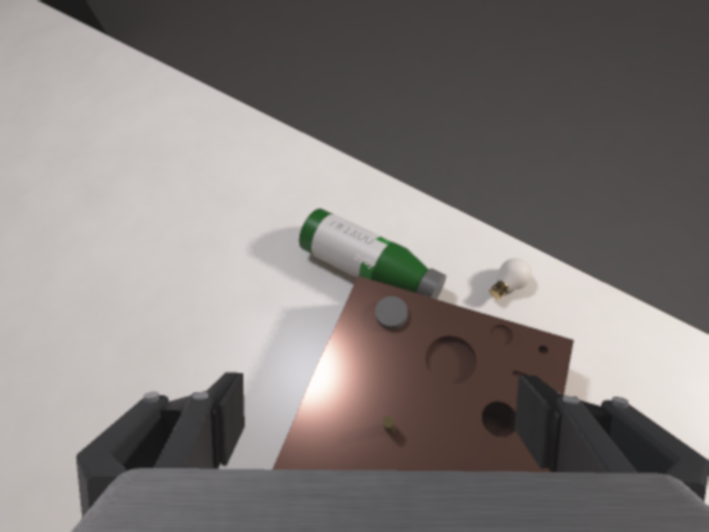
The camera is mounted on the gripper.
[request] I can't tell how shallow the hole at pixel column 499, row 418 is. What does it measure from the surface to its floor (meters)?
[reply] Approx. 0.033 m
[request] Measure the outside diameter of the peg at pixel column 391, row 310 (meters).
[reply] Approx. 0.024 m
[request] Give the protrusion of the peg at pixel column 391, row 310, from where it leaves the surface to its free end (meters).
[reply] Approx. 0.008 m
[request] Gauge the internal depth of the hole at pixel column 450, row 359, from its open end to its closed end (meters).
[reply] Approx. 0.008 m
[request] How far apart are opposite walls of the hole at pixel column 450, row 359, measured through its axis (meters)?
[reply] Approx. 0.036 m
